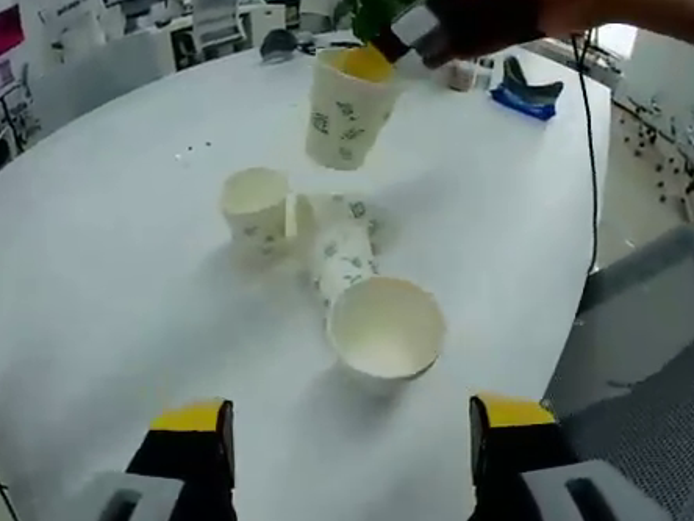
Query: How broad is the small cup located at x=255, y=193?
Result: 60 millimeters
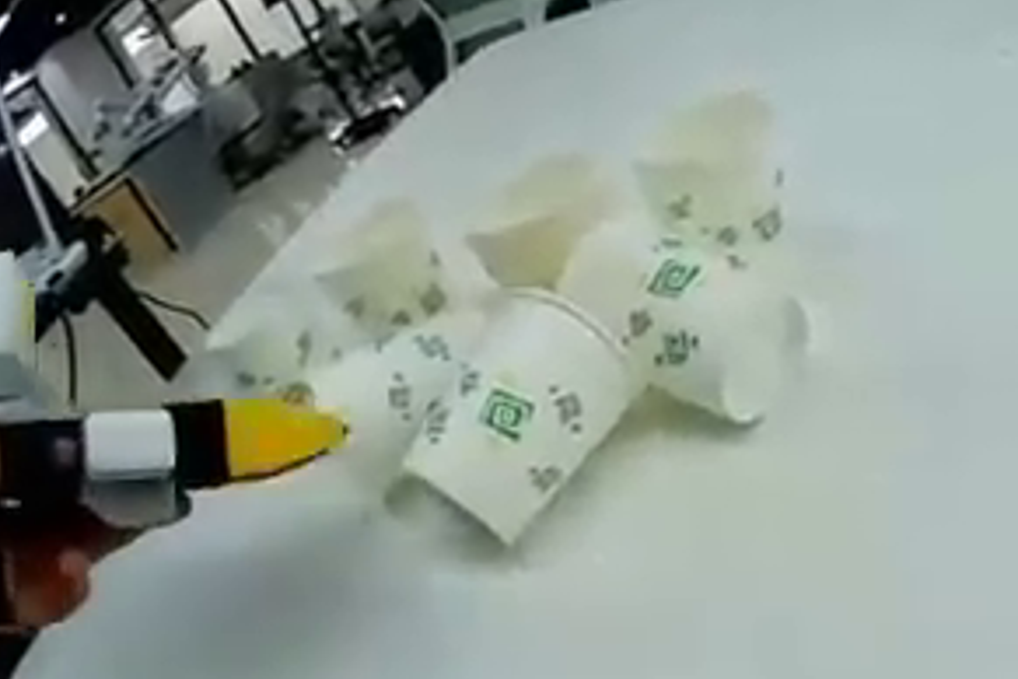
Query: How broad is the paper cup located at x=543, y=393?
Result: 56 millimeters
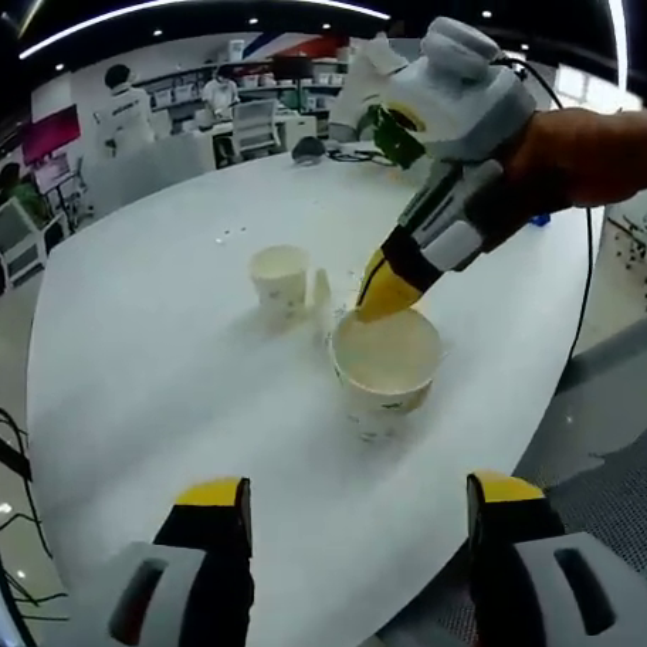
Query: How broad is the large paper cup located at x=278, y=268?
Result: 57 millimeters
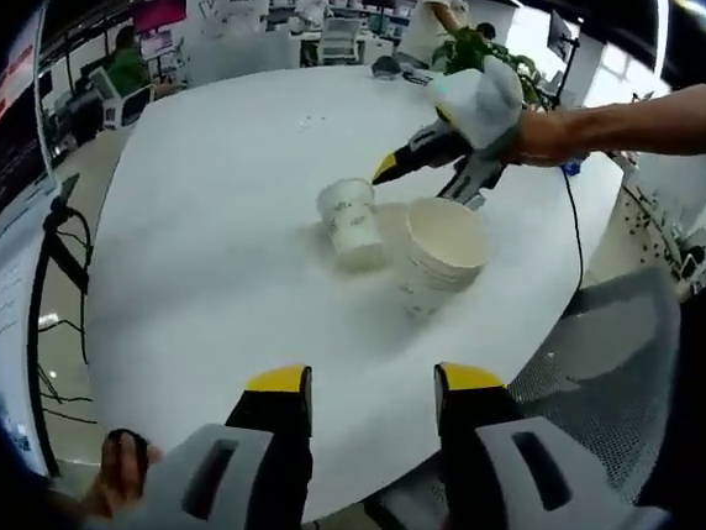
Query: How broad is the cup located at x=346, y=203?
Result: 52 millimeters
